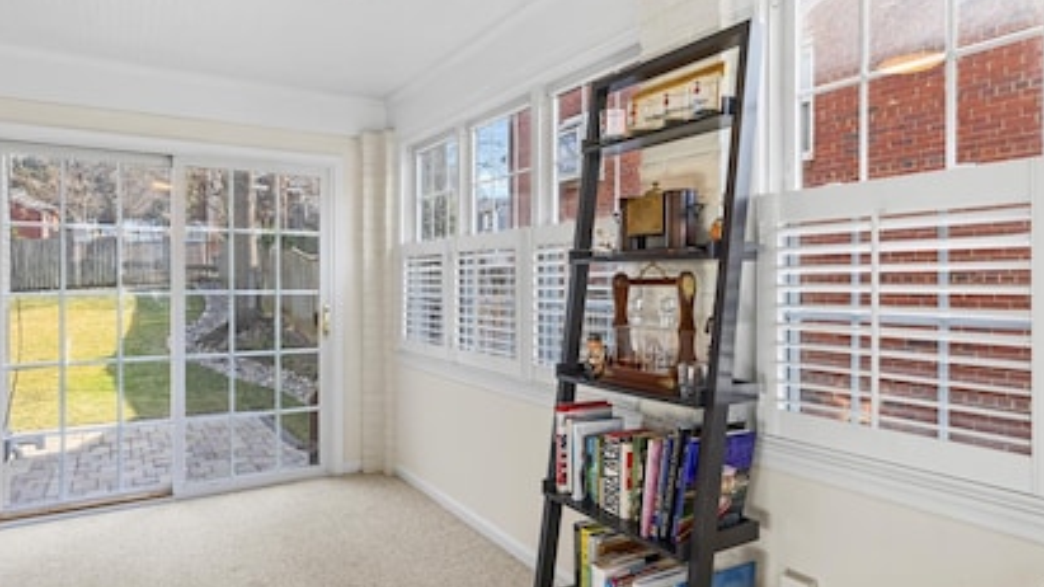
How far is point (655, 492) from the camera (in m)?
1.833
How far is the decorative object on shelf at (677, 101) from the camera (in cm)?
197.6
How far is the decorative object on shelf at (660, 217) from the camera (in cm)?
195.9
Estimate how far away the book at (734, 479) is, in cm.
184.4
